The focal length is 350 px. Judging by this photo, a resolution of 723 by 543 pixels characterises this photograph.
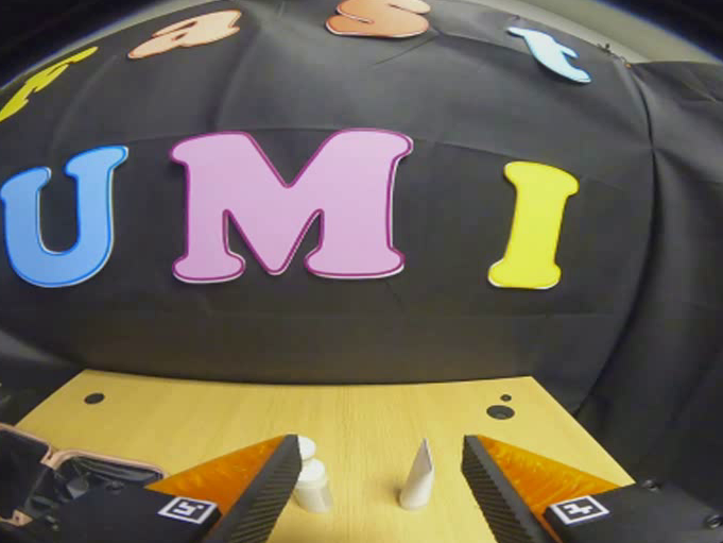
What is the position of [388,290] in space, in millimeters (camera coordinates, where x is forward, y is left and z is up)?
(574, -45, -37)

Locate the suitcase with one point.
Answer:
[15, 469]

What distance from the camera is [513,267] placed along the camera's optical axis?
23.54 inches

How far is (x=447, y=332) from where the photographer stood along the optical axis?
62.4cm

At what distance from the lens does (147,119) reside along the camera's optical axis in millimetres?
403

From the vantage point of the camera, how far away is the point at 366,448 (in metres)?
0.468

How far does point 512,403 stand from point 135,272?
767 millimetres

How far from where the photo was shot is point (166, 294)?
0.501 m

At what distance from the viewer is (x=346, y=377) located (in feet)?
2.064

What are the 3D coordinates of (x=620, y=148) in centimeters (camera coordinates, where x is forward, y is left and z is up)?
(56.3, -58.5, 35.9)

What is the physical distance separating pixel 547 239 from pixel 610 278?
0.846 ft

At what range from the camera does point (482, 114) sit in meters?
0.506

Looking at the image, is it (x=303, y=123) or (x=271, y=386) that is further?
(x=271, y=386)

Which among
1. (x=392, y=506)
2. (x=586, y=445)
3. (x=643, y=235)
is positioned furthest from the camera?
(x=643, y=235)

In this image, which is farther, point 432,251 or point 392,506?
point 432,251

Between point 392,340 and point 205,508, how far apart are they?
0.566 meters

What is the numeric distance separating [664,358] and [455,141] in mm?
786

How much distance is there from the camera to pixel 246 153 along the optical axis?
0.459 m
